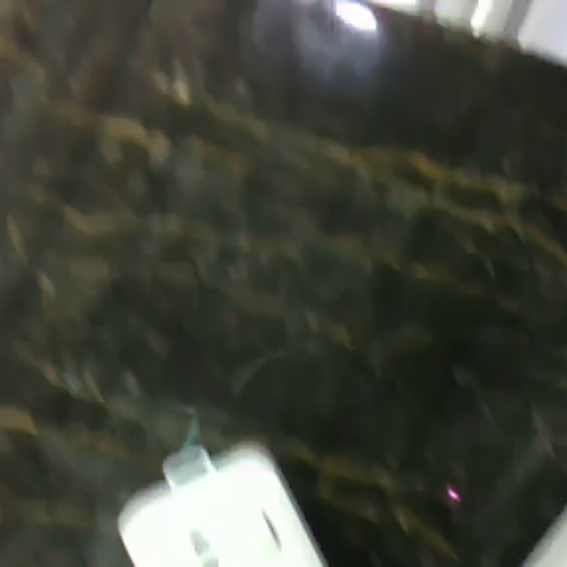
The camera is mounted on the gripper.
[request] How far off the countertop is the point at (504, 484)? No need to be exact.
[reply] It's 0 cm up.
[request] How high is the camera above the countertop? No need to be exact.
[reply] The camera is at 40 cm.
